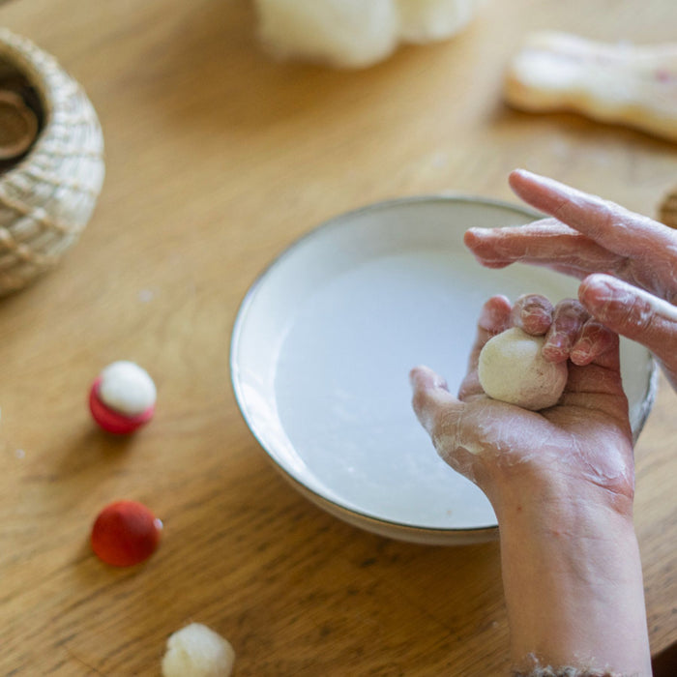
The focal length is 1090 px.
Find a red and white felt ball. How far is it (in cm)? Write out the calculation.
Pixel: (122, 397)
Endpoints: (114, 433), (132, 362)
Apparent size = √((132 − 114)² + (433 − 362)²) = 73 px
Actual size ≈ 4.1 cm
Distance = focal length × actual size ÷ apparent size = 1090 × 4.1 ÷ 73 = 61.2 cm
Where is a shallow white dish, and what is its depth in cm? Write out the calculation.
Pixel: (367, 358)
Endpoints: (332, 512), (442, 195)
Apparent size = √((442 − 332)² + (512 − 195)²) = 336 px
Actual size ≈ 19.1 cm
Distance = focal length × actual size ÷ apparent size = 1090 × 19.1 ÷ 336 = 62.0 cm
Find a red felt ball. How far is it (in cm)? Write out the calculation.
Pixel: (126, 534)
Endpoints: (92, 548), (159, 519)
Apparent size = √((159 − 92)² + (548 − 519)²) = 73 px
Actual size ≈ 3.8 cm
Distance = focal length × actual size ÷ apparent size = 1090 × 3.8 ÷ 73 = 56.7 cm
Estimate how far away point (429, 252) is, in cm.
66.4
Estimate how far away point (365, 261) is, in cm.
66.2
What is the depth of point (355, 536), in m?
0.580
